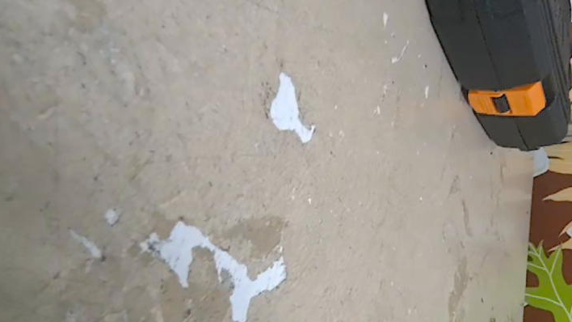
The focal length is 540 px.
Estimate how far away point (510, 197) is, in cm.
59.6
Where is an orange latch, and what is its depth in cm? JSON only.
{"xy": [522, 100], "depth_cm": 40.4}
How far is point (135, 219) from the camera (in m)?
0.146
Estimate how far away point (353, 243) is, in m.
0.260
